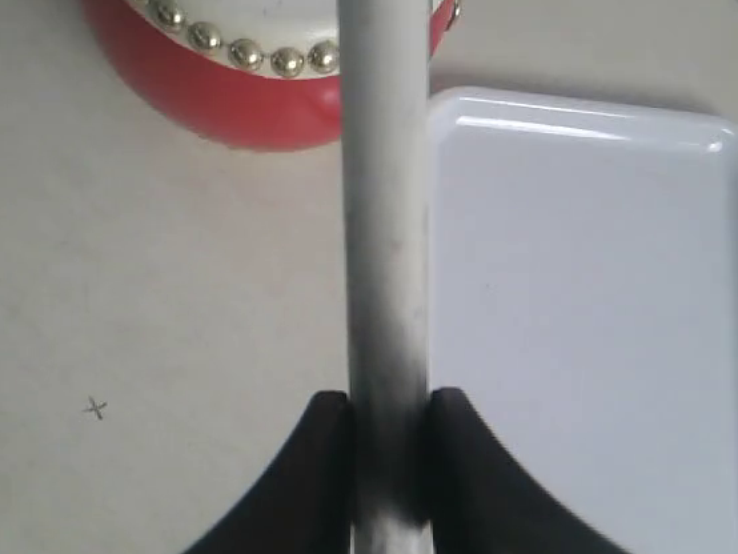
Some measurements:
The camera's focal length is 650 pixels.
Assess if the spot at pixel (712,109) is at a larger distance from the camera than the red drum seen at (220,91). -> yep
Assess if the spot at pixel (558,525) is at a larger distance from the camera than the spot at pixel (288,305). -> nope
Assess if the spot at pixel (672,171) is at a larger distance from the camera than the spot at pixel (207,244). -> yep
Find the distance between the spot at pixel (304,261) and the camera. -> Somewhere near 29.1 cm.
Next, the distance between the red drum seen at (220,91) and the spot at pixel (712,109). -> That's roughly 27.1 cm.
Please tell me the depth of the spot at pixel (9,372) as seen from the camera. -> About 26.2 cm from the camera.
